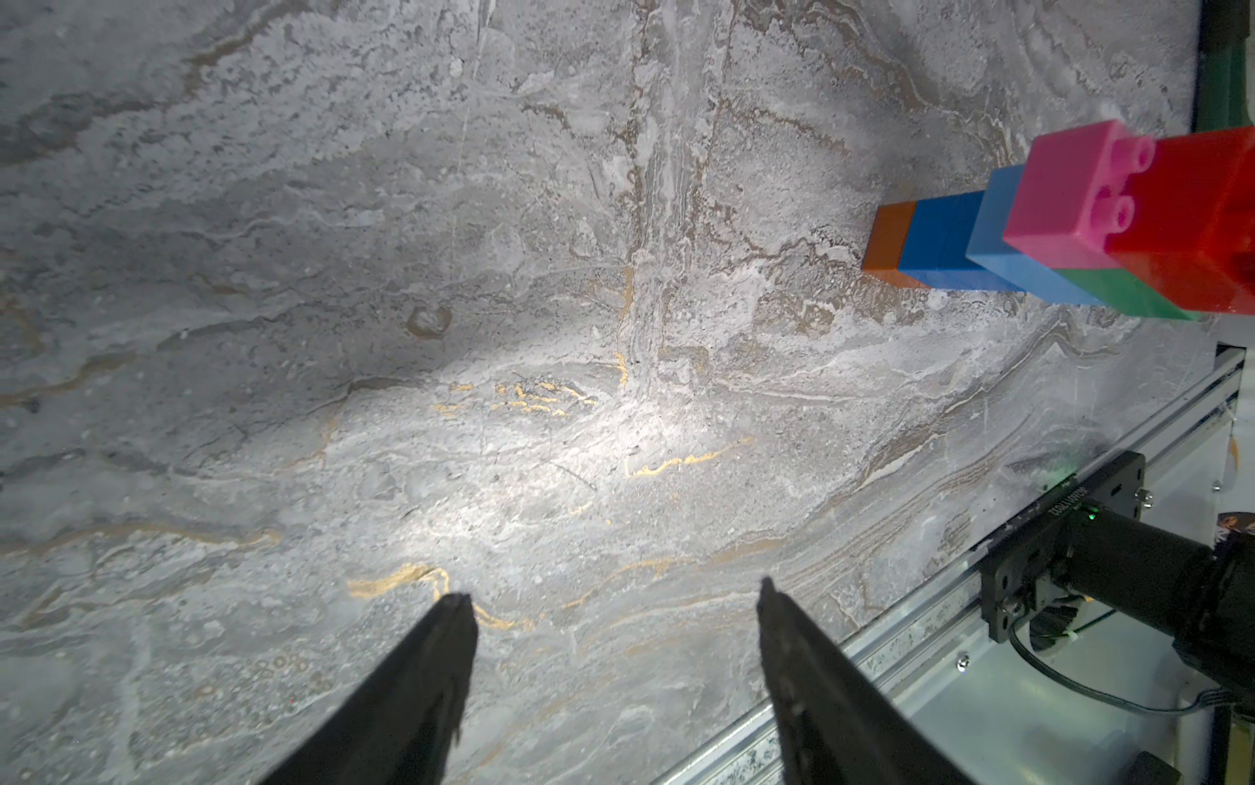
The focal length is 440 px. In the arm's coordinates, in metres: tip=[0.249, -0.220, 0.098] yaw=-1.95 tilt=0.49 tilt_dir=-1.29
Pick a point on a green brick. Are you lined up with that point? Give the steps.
Green brick: at (1118, 287)
Spot straight below the gripper: (532, 469)
Error right in the image ≈ 0.185 m
Error up in the image ≈ 0.065 m
Image right, in the arm's axes = (cos(yaw), sin(yaw)) = (cos(-1.95), sin(-1.95)) = (-0.370, -0.929)
Image up, in the arm's axes = (-sin(yaw), cos(yaw)) = (0.929, -0.370)
Move = error right · image right + error up · image up = 0.185 · (-0.370, -0.929) + 0.065 · (0.929, -0.370) = (-0.008, -0.196) m
Target = tip + move = (0.249, -0.220) + (-0.008, -0.196) = (0.241, -0.416) m
Length of the move = √((-0.008)² + (-0.196)²) = 0.196 m
Lined up (within 0.02 m)? 0.196 ≥ 0.02, so no
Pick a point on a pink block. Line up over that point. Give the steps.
Pink block: at (1069, 208)
Spot straight below the gripper: (532, 469)
Error right in the image ≈ 0.142 m
Error up in the image ≈ 0.087 m
Image right, in the arm's axes = (cos(yaw), sin(yaw)) = (cos(-1.95), sin(-1.95)) = (-0.370, -0.929)
Image up, in the arm's axes = (-sin(yaw), cos(yaw)) = (0.929, -0.370)
Move = error right · image right + error up · image up = 0.142 · (-0.370, -0.929) + 0.087 · (0.929, -0.370) = (0.028, -0.164) m
Target = tip + move = (0.249, -0.220) + (0.028, -0.164) = (0.277, -0.384) m
Length of the move = √(0.028² + (-0.164)²) = 0.166 m
Lined up before the move (within 0.02 m)? 0.166 ≥ 0.02, so no
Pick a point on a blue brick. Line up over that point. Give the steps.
Blue brick: at (991, 252)
Spot straight below the gripper: (532, 469)
Error right in the image ≈ 0.152 m
Error up in the image ≈ 0.077 m
Image right, in the arm's axes = (cos(yaw), sin(yaw)) = (cos(-1.95), sin(-1.95)) = (-0.370, -0.929)
Image up, in the arm's axes = (-sin(yaw), cos(yaw)) = (0.929, -0.370)
Move = error right · image right + error up · image up = 0.152 · (-0.370, -0.929) + 0.077 · (0.929, -0.370) = (0.015, -0.170) m
Target = tip + move = (0.249, -0.220) + (0.015, -0.170) = (0.264, -0.390) m
Length of the move = √(0.015² + (-0.170)²) = 0.171 m
Lined up before the move (within 0.02 m)? 0.171 ≥ 0.02, so no
